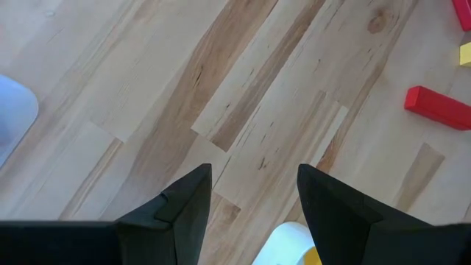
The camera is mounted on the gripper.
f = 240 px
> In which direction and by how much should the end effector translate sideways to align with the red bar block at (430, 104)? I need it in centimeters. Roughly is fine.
20 centimeters right
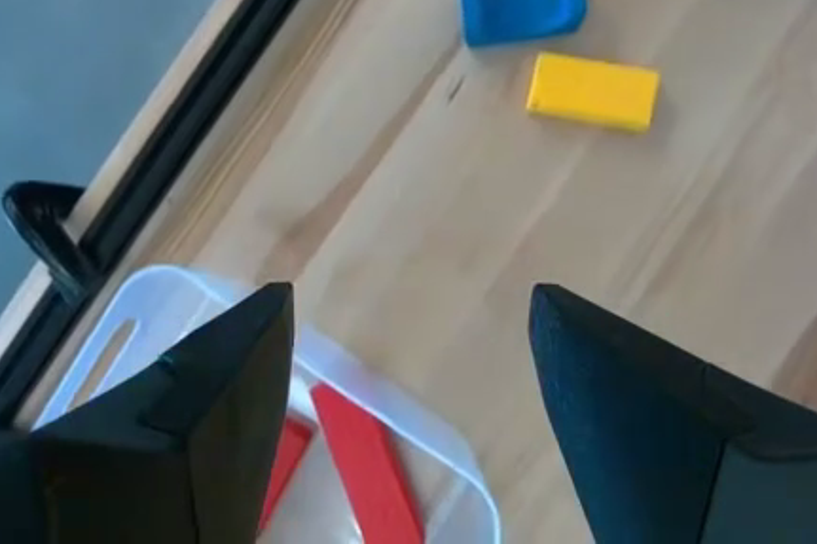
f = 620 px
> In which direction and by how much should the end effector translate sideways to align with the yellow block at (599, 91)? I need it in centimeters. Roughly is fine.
11 centimeters right
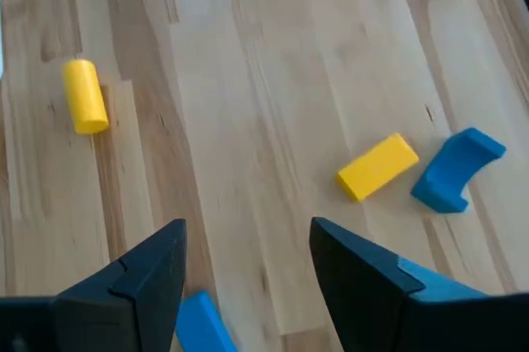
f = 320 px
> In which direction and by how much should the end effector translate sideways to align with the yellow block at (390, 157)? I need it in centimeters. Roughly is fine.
13 centimeters right
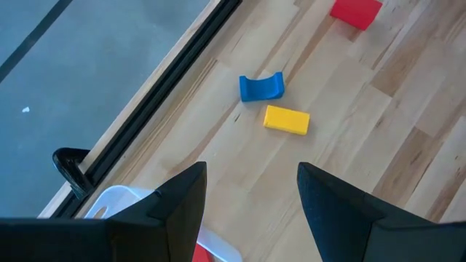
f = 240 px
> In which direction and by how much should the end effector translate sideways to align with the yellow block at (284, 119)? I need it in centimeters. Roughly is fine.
6 centimeters right
